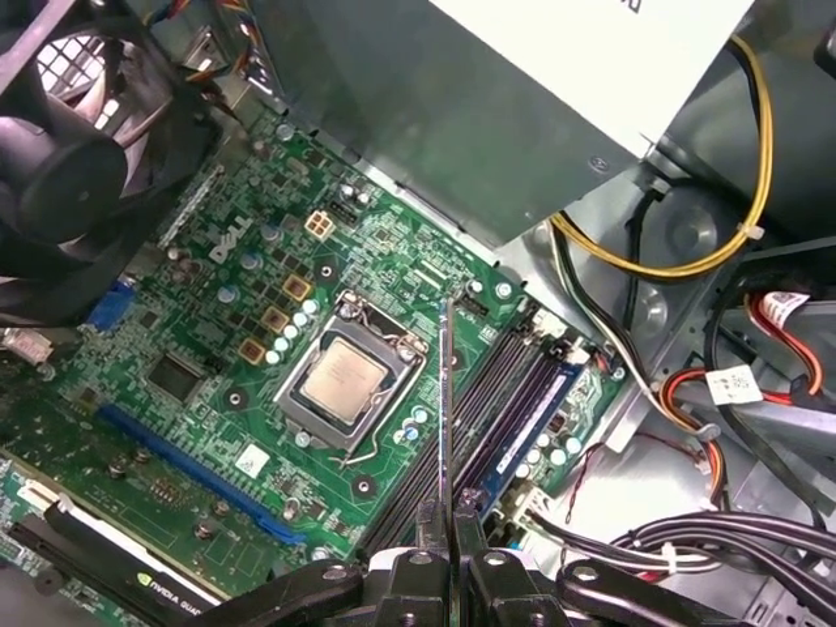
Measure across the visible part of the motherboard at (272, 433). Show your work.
Real size ~ 18.1 cm
Edge pixels: (176, 567), (427, 220)
Apparent size = sqrt((427 - 176)**2 + (567 - 220)**2) = 428 px
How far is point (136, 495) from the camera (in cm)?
19.4
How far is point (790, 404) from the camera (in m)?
0.196
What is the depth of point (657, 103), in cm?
11.9
